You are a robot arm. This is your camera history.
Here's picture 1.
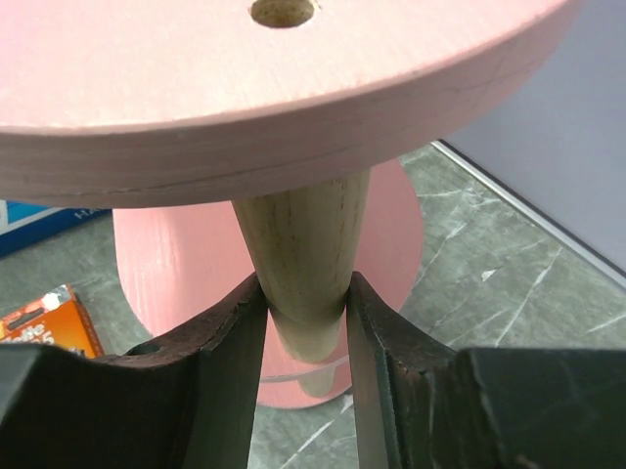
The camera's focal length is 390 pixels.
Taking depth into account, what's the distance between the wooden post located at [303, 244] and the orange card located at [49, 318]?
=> 40.2 cm
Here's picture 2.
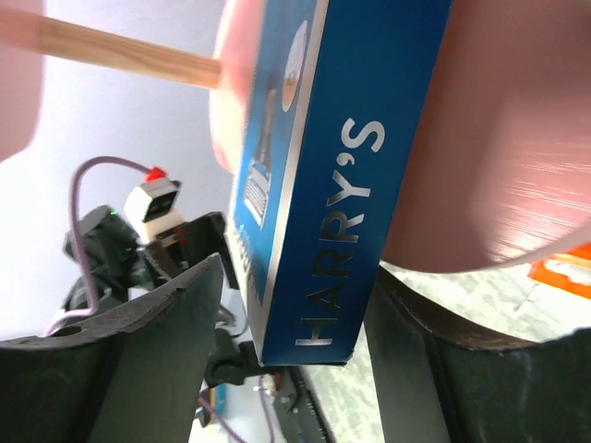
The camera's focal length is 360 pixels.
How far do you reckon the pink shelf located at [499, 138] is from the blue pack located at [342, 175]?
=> 4.5 cm
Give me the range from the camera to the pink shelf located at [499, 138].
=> 10.1 cm
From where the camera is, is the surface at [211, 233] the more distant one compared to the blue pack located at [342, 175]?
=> yes
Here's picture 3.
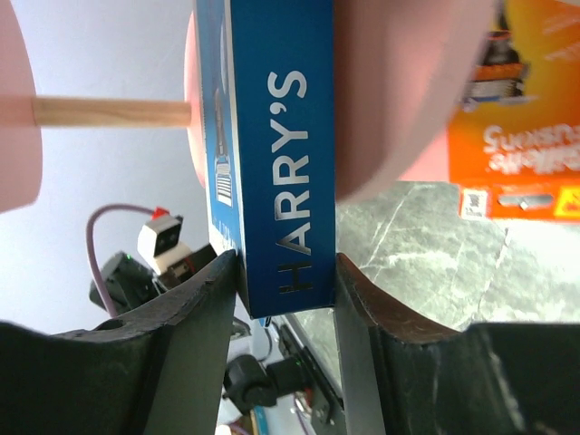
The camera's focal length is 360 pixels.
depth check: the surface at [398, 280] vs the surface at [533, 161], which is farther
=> the surface at [398, 280]
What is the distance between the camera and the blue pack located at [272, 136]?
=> 11.7 cm
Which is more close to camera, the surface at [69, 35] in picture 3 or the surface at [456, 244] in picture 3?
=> the surface at [456, 244] in picture 3
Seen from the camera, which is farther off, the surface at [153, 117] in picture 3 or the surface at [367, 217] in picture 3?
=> the surface at [367, 217] in picture 3
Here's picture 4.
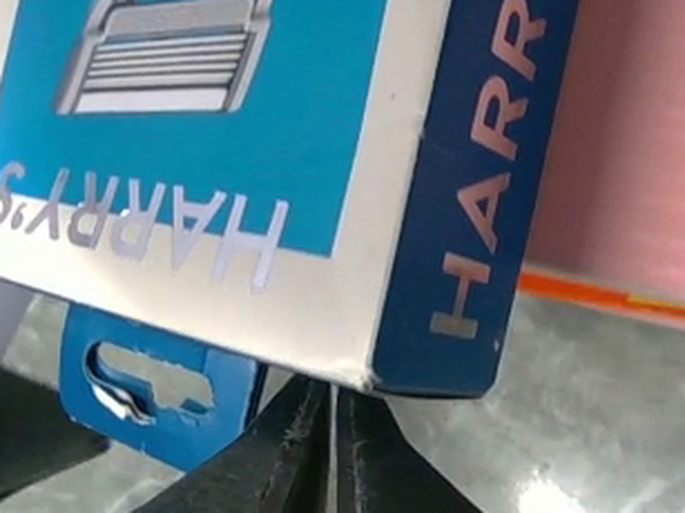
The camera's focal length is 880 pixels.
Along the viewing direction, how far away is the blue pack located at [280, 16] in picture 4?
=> 12.7 cm
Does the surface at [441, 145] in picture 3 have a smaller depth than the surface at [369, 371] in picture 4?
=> no
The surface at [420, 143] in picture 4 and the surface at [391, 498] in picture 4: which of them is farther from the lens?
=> the surface at [420, 143] in picture 4
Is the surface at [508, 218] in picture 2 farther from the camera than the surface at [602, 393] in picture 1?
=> yes
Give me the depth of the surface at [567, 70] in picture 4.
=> 13.4 cm
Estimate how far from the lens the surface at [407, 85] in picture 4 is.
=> 11.3 cm
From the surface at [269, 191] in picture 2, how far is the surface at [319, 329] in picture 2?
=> 5.0 cm
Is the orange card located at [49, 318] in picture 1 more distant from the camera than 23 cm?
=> yes
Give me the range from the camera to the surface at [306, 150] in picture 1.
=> 4.9 cm
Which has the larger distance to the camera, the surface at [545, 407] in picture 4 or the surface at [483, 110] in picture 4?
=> the surface at [545, 407] in picture 4
